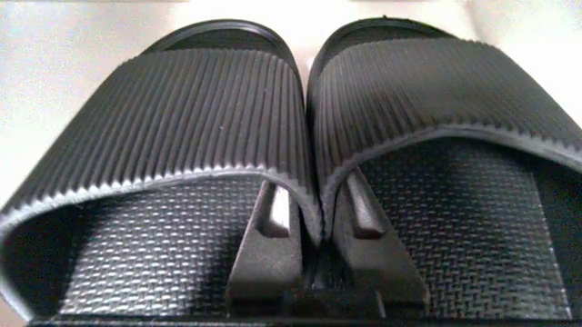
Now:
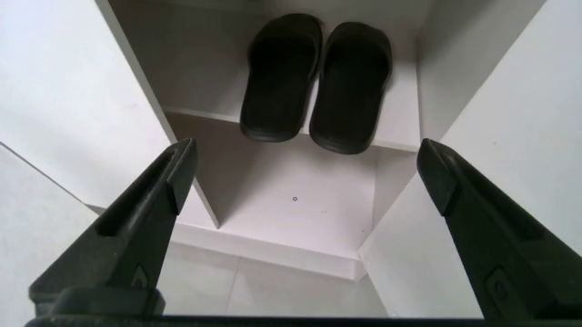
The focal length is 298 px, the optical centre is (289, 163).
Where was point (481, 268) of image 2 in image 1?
on the gripper
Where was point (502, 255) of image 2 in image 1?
on the gripper
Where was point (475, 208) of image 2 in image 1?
on the gripper
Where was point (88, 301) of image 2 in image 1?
on the gripper
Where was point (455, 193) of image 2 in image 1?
on the gripper
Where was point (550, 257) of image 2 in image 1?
on the gripper
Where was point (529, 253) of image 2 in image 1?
on the gripper
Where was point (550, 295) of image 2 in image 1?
on the gripper
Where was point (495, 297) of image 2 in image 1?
on the gripper
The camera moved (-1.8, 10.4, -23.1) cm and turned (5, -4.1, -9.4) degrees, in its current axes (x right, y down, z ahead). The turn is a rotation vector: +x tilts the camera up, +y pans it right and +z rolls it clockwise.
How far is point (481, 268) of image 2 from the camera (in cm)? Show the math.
Same point in image 1: it moves with the camera, so can't triangulate
Estimated depth ~ 8.6 cm
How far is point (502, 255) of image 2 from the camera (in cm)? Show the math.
Same point in image 1: it moves with the camera, so can't triangulate
Estimated depth ~ 7.7 cm
